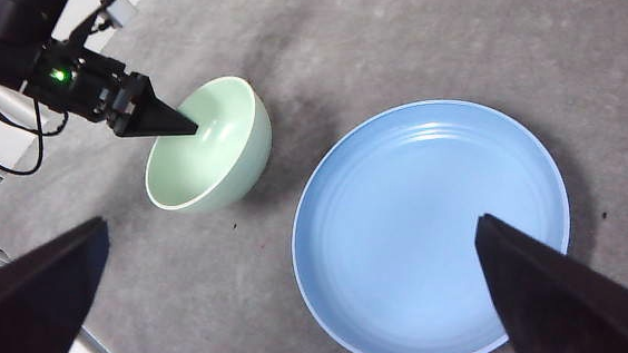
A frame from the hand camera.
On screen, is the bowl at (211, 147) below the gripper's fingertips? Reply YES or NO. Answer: NO.
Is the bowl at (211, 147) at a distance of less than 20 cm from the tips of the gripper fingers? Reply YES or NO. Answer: NO
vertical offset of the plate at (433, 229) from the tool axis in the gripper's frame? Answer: Move 14.2 cm down.
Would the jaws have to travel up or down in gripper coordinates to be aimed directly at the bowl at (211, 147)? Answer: You'd move down.
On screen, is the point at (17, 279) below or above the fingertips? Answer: In the picture, the point at (17, 279) is below the fingertips.
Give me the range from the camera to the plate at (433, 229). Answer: About 36.7 cm from the camera.
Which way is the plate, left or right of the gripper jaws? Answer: Right for the plate.
